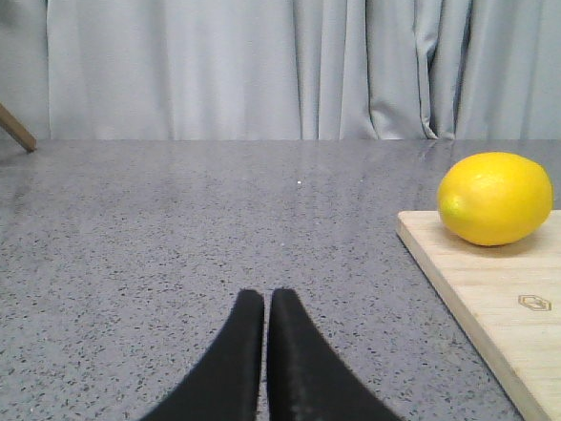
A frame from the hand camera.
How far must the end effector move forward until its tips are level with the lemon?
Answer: 18.1 centimeters.
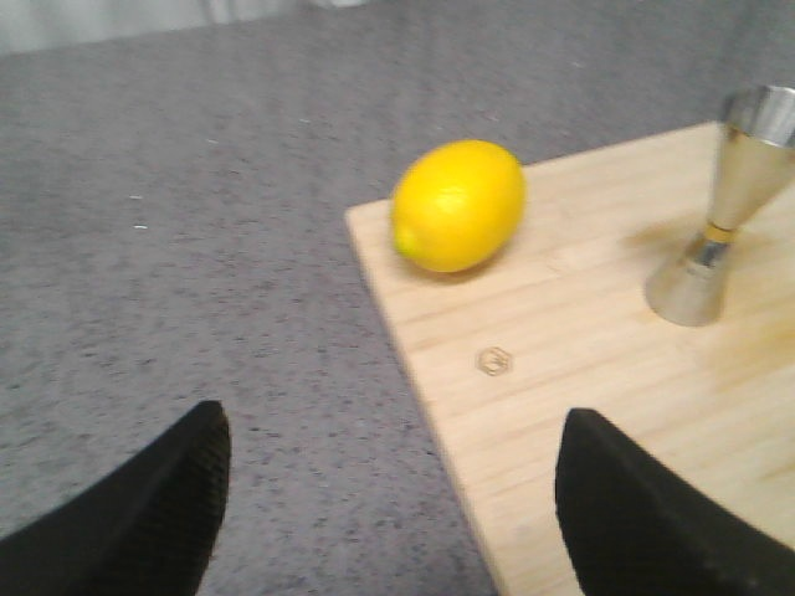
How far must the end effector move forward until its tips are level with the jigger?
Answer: 16.8 centimeters.
